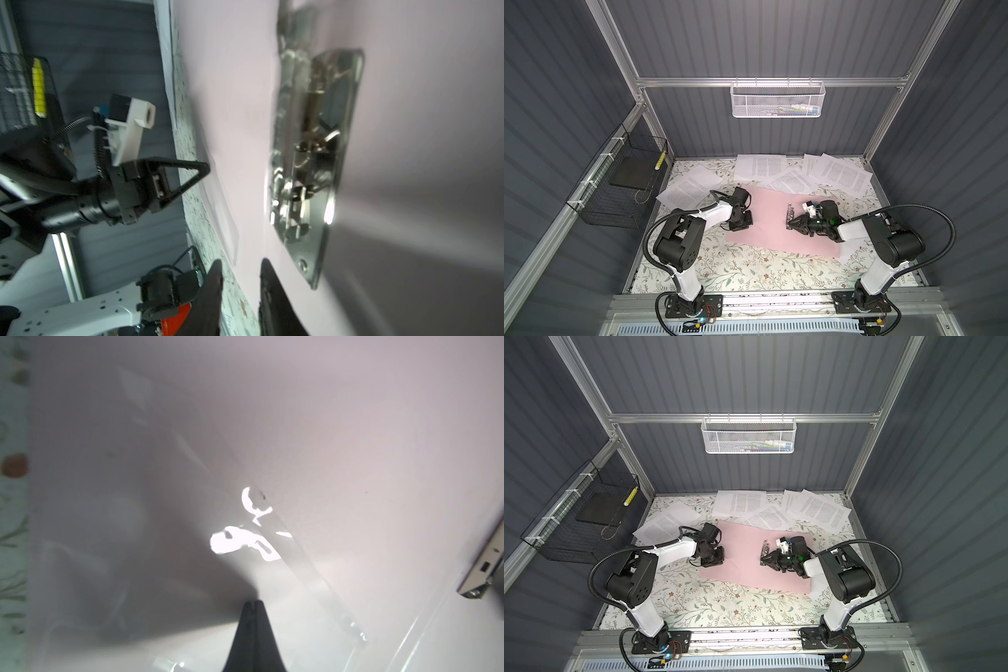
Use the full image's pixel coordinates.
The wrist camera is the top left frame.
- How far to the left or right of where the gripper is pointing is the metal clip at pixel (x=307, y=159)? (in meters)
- 0.033 m to the right
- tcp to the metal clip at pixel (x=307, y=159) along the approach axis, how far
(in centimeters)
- Approximately 2.1 cm
